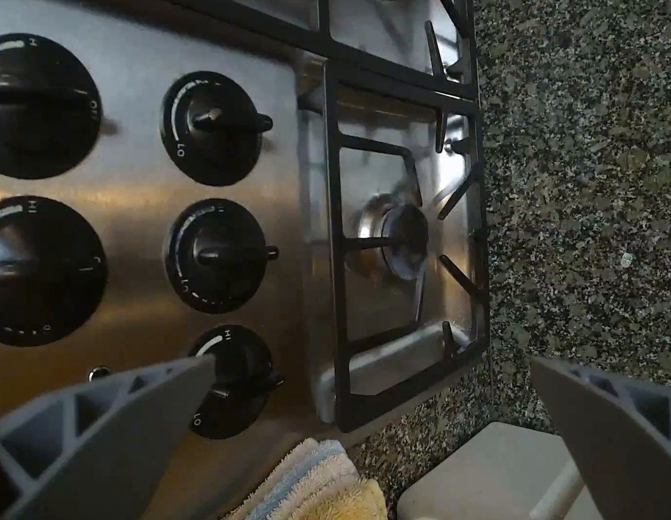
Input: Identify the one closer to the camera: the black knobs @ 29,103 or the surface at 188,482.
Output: black knobs @ 29,103
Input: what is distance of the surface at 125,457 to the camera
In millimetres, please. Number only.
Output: 82
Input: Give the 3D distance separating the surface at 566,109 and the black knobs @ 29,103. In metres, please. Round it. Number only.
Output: 0.50
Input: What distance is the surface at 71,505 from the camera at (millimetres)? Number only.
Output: 69
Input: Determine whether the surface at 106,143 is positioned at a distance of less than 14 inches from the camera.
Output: yes
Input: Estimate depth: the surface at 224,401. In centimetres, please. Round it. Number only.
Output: 28
